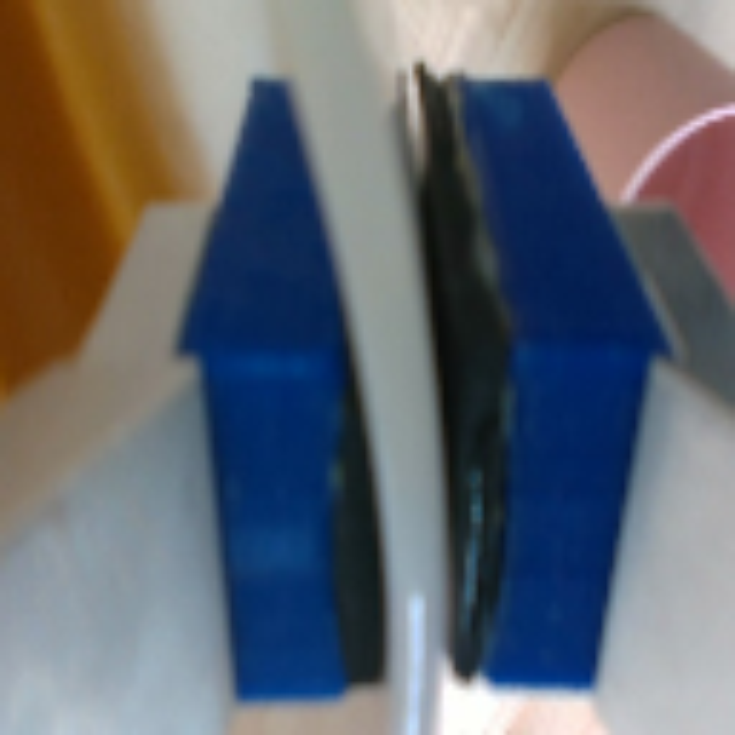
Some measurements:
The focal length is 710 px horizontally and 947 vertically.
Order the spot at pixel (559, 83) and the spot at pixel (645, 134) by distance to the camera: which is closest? The spot at pixel (645, 134).
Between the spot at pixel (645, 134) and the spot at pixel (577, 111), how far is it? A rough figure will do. 4 centimetres.
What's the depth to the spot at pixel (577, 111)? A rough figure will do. 27 centimetres.
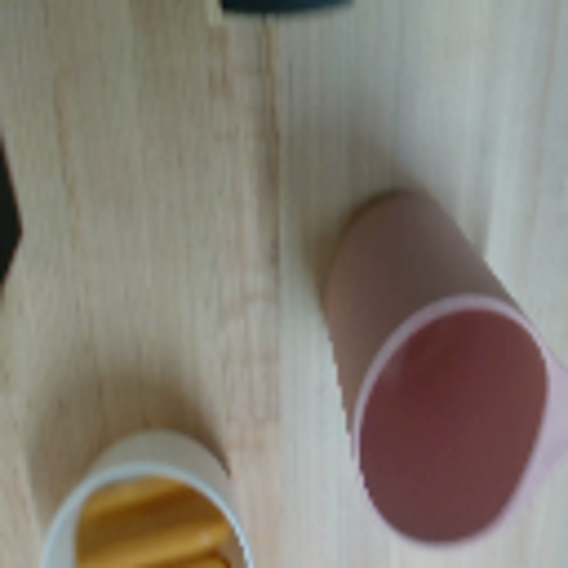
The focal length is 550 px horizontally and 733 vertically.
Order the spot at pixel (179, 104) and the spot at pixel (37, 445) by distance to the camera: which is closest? The spot at pixel (179, 104).
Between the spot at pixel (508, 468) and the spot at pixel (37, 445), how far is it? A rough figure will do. 25 centimetres.
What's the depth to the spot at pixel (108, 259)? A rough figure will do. 29 centimetres.
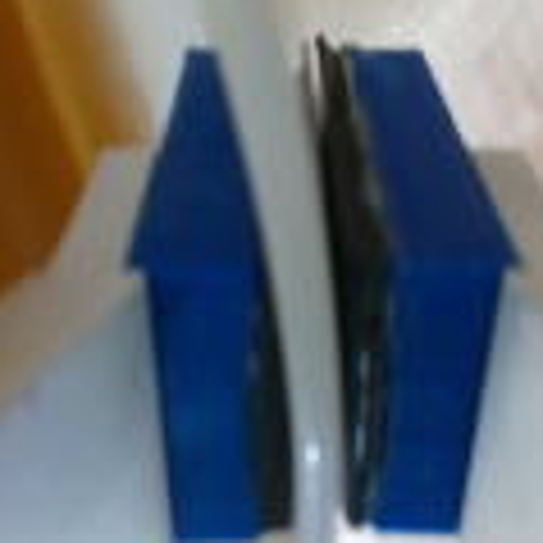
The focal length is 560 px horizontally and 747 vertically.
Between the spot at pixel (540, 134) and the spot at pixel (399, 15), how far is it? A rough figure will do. 5 centimetres.
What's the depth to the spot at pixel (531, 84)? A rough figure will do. 14 centimetres.
